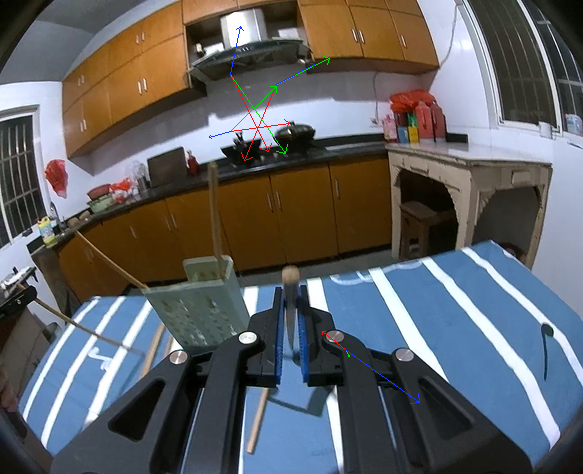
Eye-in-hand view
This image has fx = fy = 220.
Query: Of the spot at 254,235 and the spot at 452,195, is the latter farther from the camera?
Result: no
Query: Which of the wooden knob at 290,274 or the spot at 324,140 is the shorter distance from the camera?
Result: the wooden knob at 290,274
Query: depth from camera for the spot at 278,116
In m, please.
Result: around 1.731 m
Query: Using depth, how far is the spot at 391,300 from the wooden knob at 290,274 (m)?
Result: around 0.327 m
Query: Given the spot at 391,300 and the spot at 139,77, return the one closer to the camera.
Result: the spot at 391,300
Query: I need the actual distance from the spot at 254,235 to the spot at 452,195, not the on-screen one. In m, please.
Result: around 1.231 m
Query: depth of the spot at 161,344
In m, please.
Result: around 0.338 m
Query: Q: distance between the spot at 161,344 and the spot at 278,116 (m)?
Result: around 1.860 m
